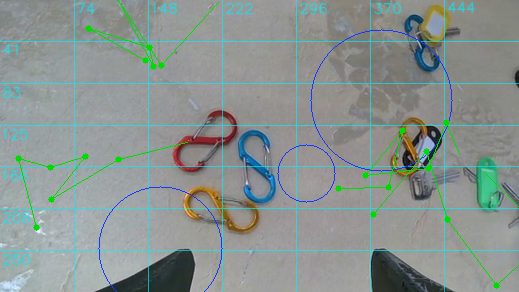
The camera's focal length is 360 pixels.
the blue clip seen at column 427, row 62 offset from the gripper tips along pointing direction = 22 centimetres
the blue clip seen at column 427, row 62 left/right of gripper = Right
